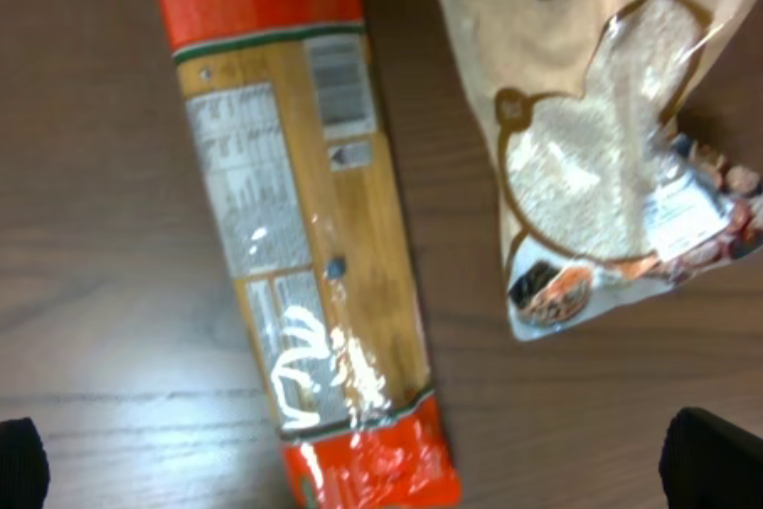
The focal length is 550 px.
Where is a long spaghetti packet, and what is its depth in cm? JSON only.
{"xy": [261, 12], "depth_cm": 22.9}
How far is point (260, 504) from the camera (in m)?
0.30
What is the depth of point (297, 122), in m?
0.24
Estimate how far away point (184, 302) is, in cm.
27.3
